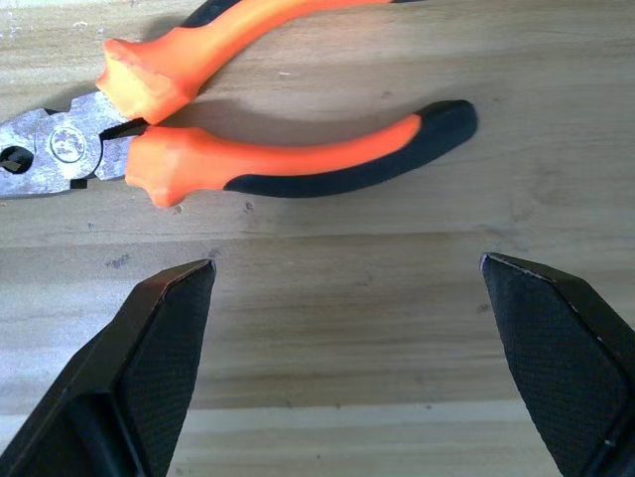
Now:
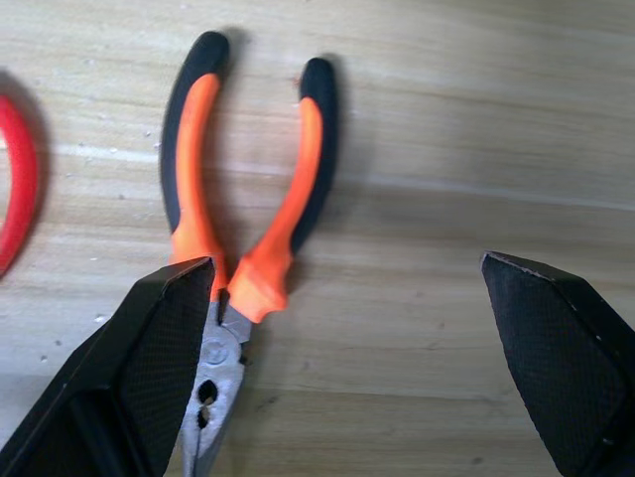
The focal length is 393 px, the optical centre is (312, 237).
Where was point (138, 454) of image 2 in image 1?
on the gripper
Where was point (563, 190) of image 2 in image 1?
out of view
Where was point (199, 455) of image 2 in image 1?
hidden
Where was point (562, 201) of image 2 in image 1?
out of view
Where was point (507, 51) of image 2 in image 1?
out of view
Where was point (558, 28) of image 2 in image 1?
out of view
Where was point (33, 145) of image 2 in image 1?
out of view
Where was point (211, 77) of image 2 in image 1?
out of view
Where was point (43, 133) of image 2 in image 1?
out of view
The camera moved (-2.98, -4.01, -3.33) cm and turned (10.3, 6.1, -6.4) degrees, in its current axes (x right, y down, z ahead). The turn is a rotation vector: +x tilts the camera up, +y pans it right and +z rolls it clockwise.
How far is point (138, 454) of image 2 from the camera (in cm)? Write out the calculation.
Same point in image 1: it moves with the camera, so can't triangulate
Depth by eye: about 6.0 cm
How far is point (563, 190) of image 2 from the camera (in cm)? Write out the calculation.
Same point in image 1: out of view, so can't triangulate
Depth by eye: about 15.2 cm
